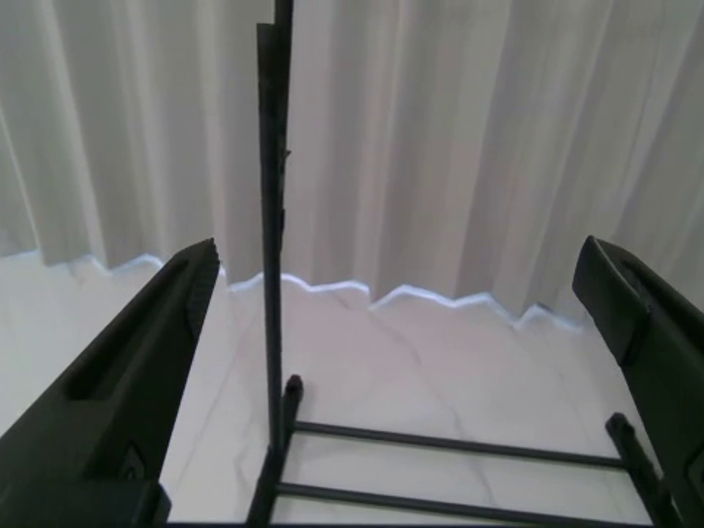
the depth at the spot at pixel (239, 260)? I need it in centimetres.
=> The spot at pixel (239, 260) has a depth from the camera of 139.2 cm.
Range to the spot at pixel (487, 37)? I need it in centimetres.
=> In this image, the depth of the spot at pixel (487, 37) is roughly 107.5 cm.
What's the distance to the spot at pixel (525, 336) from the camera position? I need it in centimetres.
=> The z-distance from the camera to the spot at pixel (525, 336) is 131.2 cm.
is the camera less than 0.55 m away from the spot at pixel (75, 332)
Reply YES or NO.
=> NO
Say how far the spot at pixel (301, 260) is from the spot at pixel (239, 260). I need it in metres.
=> The actual distance between the spot at pixel (301, 260) and the spot at pixel (239, 260) is close to 0.179 m.
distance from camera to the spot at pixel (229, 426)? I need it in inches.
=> The distance between the lens and the spot at pixel (229, 426) is 37.7 in.
